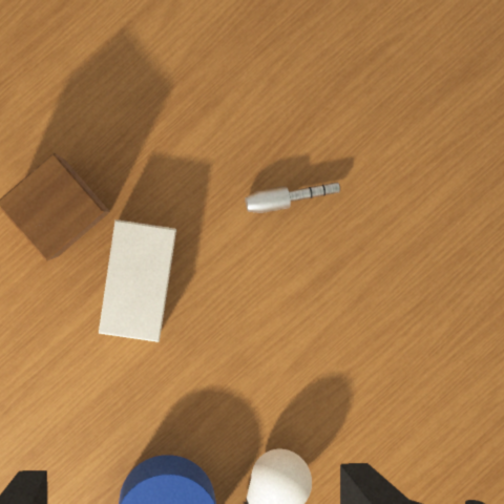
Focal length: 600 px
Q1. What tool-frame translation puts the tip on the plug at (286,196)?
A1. 6.1 cm to the right / 9.1 cm up / 16.6 cm forward

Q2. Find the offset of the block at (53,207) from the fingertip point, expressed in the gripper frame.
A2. 6.3 cm to the left / 8.4 cm up / 14.0 cm forward

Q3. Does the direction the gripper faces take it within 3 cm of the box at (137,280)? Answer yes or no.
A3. no

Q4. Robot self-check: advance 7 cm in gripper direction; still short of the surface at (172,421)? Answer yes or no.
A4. yes

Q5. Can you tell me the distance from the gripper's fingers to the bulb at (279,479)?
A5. 17.2 cm

